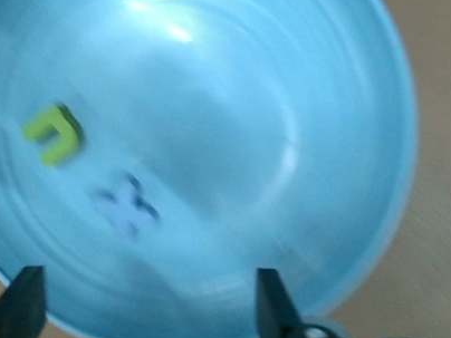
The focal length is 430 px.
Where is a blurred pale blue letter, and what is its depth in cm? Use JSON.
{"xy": [126, 205], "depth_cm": 20.4}
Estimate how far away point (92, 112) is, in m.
0.198
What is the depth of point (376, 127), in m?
0.170
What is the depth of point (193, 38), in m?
0.186
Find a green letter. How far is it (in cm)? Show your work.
Pixel: (69, 135)
Edges: (40, 114), (69, 156)
Span in pixels = sqrt((69 - 40)**2 + (156 - 114)**2) = 51 px
Real span ~ 2.3 cm
Distance = focal length * real span / span in pixels = 430 * 2.3 / 51 = 19.4 cm
